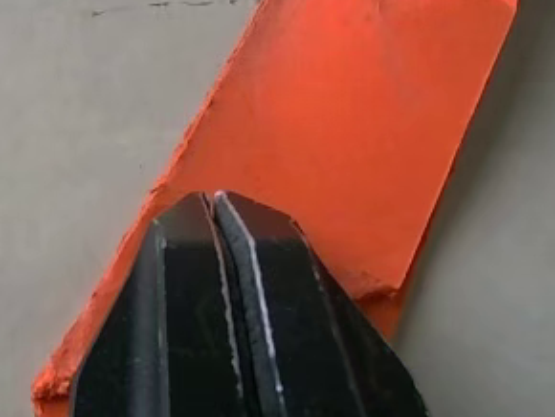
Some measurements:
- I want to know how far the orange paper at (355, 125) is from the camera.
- About 11.5 cm.
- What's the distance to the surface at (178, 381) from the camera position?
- Roughly 6.2 cm.
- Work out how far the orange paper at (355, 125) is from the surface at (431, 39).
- Estimated: 1.9 cm.
